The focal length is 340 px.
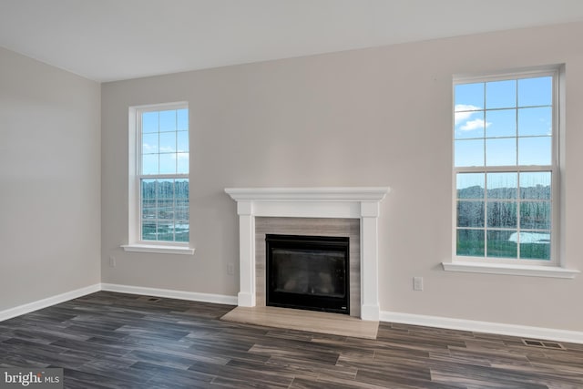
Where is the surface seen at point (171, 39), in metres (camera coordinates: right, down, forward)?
(-1.10, -1.42, 3.17)

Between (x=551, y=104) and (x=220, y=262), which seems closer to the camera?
(x=551, y=104)

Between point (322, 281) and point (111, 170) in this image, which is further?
point (111, 170)

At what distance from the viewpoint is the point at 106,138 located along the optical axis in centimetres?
439

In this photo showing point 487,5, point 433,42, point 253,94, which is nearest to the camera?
point 487,5

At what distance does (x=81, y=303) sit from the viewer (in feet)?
12.7

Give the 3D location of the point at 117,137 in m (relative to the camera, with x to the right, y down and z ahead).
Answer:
(-2.20, -0.72, 4.35)

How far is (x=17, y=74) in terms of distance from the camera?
3482 mm

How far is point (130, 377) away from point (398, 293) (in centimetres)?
233

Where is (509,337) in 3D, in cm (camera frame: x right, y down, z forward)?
(185, 122, 293)

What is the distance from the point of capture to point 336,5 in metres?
2.61

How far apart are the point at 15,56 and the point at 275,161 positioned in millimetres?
2807

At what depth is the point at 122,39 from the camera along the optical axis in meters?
3.16

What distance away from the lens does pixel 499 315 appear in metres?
3.02

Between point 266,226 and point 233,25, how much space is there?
194 centimetres

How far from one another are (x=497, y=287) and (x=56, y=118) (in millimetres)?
4814

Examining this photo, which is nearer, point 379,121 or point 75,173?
point 379,121

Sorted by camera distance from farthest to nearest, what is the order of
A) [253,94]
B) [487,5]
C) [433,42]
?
[253,94]
[433,42]
[487,5]

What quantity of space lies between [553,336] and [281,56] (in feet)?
11.6

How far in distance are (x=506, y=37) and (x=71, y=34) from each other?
382 cm

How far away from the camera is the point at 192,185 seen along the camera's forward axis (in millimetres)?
3990

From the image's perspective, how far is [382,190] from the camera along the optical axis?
3164 millimetres

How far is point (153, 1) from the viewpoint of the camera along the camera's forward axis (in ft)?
8.32
